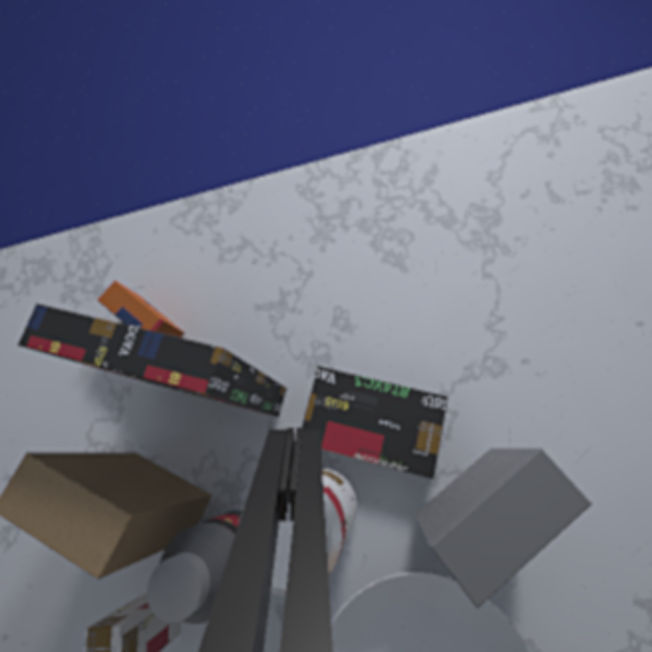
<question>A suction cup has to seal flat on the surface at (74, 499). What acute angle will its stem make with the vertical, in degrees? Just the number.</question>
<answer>0</answer>
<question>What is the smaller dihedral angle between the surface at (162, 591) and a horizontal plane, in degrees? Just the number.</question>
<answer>0</answer>
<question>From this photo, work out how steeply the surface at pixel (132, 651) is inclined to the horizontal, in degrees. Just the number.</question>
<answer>90</answer>
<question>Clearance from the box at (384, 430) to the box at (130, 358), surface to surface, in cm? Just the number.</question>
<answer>2.3</answer>
